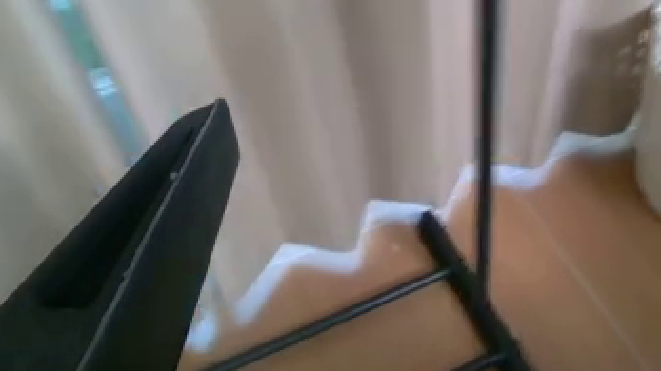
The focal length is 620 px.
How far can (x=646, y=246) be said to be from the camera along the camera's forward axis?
1.022 m

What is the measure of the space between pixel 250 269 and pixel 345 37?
411 millimetres

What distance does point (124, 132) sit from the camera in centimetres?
75.4

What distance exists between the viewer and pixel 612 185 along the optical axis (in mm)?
1123

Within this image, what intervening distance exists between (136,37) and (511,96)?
0.598 metres

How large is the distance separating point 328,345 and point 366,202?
241 mm

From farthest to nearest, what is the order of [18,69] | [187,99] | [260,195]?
1. [260,195]
2. [187,99]
3. [18,69]

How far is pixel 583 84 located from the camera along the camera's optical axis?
41.43 inches

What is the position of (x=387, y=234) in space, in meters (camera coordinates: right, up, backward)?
(0.105, -0.088, -1.131)

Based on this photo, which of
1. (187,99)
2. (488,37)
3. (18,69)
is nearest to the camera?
(488,37)

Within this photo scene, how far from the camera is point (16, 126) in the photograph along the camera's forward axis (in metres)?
0.772

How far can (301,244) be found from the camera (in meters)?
1.085

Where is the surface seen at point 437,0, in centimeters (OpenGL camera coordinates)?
(13.6, 23.6, -77.5)

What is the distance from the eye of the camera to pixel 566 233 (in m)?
1.072

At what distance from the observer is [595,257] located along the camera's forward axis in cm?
102.6

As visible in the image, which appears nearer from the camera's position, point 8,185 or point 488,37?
point 488,37

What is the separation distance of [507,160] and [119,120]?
67.9 centimetres

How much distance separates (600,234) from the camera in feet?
3.464

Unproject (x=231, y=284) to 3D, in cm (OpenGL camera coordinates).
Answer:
(-14.9, -15.2, -101.6)

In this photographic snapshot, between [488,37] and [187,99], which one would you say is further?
[187,99]

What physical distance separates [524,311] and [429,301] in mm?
155

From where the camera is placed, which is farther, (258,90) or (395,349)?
(395,349)

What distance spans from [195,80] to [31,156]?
217 millimetres
